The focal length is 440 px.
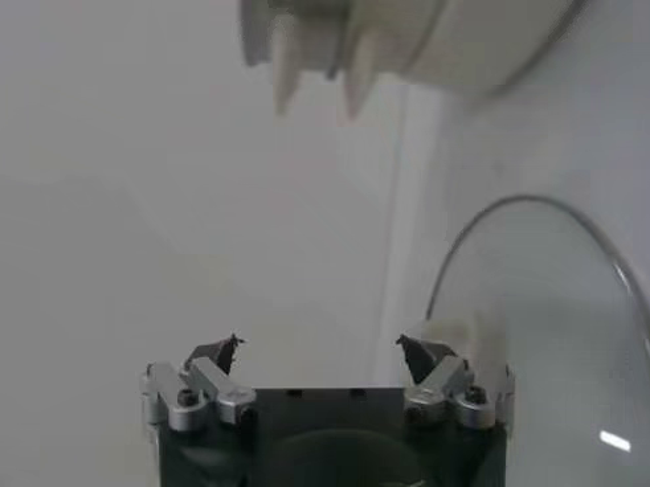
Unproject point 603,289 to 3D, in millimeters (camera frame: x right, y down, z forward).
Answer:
(152, 25, 248)

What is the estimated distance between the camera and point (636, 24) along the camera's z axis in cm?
24.7

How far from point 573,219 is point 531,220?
0.133ft

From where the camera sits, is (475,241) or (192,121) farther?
(192,121)

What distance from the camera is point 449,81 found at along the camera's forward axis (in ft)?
1.156

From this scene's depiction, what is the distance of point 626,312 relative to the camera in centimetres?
23.2

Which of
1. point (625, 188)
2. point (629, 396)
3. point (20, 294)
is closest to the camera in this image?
point (629, 396)

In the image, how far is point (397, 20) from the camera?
0.975ft

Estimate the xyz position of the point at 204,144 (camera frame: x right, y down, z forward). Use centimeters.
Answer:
(-17.8, -14.5, 63.0)

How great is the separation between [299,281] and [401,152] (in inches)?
9.40

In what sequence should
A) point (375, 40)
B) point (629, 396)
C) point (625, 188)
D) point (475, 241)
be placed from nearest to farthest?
point (629, 396)
point (625, 188)
point (375, 40)
point (475, 241)

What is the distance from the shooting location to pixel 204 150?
24.79 inches

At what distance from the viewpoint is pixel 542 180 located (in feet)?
1.031

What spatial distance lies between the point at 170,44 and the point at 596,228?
0.598 metres

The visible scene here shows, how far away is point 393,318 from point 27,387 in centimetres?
52.2

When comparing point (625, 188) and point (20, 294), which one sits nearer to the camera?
point (625, 188)

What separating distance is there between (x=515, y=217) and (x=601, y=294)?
102 mm

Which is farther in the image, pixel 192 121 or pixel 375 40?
pixel 192 121

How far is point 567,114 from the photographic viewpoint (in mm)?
295

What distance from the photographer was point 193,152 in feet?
2.056

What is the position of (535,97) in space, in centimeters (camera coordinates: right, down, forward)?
(15.5, -10.8, 33.1)

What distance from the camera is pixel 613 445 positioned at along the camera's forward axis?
0.229 meters

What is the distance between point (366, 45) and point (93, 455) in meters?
0.642
